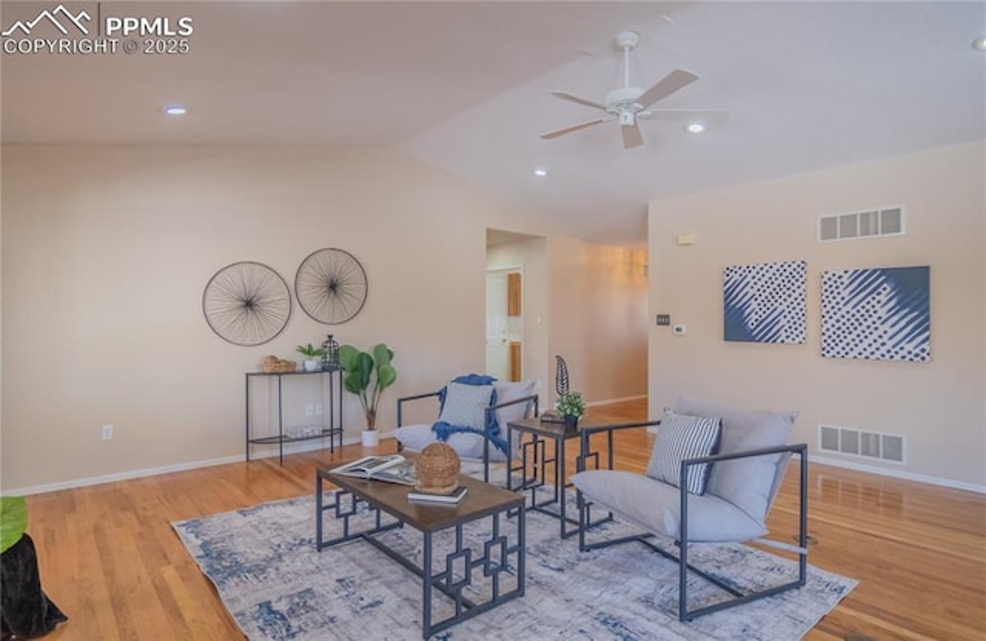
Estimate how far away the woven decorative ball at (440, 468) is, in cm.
252.7
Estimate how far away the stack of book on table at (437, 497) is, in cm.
250.7
